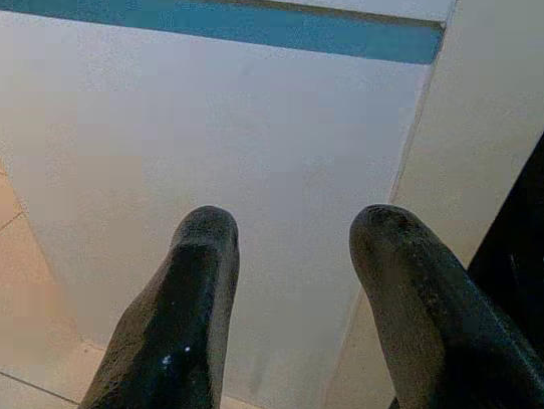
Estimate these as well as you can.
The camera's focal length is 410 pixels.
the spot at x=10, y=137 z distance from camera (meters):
0.55
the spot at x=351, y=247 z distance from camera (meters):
0.11
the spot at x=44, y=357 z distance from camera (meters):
0.87
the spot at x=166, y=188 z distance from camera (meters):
0.51
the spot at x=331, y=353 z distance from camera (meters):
0.61
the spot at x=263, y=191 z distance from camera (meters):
0.46
